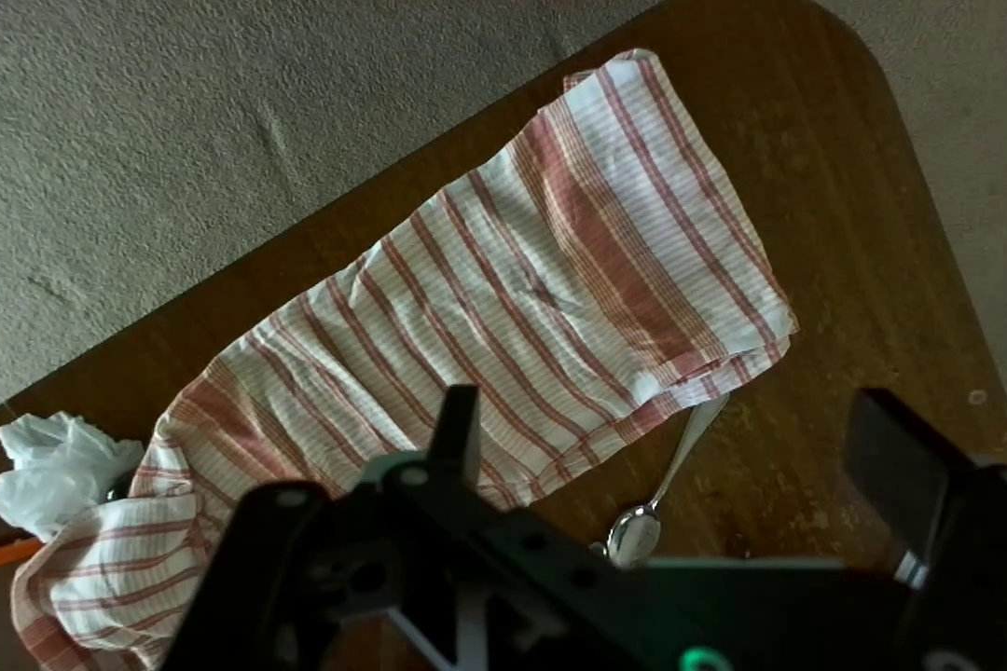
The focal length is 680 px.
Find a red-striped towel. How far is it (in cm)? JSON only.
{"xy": [569, 287], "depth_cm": 52.9}
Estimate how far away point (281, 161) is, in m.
1.299
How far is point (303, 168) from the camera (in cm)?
130.4
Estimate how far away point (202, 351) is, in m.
0.585
